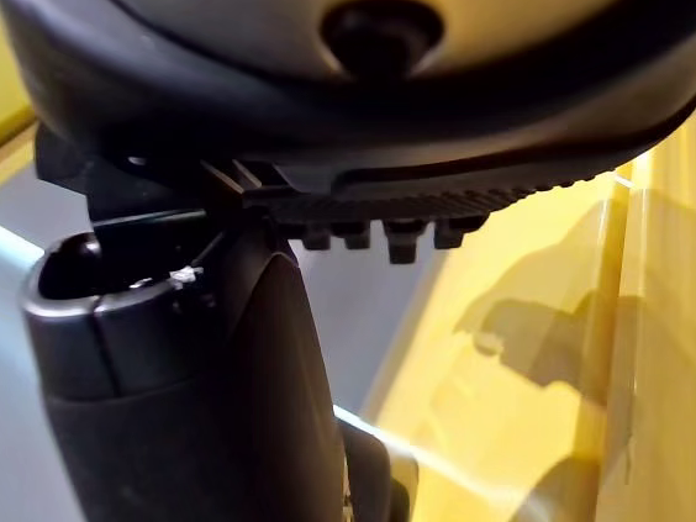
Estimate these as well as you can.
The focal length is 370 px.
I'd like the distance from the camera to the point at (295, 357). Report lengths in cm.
It's about 7cm away.

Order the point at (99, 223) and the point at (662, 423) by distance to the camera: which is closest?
It looks like the point at (99, 223) is nearer.

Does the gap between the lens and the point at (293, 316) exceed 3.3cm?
Yes

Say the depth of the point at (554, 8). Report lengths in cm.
5cm or so.

